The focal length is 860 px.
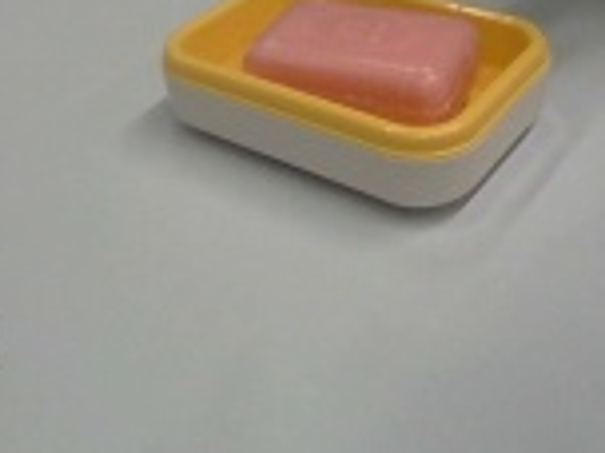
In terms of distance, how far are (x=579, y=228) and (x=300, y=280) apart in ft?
0.303

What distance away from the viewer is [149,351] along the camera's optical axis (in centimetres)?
25.3

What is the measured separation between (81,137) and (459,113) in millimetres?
154

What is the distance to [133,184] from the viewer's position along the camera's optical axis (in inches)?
12.40

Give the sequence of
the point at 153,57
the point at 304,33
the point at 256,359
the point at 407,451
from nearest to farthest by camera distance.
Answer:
the point at 407,451 → the point at 256,359 → the point at 304,33 → the point at 153,57

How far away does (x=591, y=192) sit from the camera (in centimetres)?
29.4

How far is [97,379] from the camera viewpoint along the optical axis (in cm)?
24.6

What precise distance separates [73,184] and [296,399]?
0.430 feet

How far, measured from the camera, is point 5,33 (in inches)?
16.39

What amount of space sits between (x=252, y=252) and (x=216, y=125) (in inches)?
2.27

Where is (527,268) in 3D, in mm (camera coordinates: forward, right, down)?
(268, 69, 12)

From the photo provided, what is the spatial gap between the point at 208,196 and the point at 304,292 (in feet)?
0.196

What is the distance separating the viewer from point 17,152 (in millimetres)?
335

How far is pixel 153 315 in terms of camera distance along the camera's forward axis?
0.264 m

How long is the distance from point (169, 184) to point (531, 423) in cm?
15.3

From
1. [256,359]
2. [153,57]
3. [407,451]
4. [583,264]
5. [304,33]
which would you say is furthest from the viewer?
[153,57]

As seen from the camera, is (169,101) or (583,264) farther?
(169,101)

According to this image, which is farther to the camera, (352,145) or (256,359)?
(352,145)

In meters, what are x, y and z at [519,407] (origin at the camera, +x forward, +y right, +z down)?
(0.229, 0.057, 0.047)

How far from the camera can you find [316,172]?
29.7cm

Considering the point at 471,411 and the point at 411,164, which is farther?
the point at 411,164

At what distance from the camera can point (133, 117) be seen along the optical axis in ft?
1.147

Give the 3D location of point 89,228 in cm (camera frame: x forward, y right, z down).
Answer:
(29.7, -7.3, 0.0)
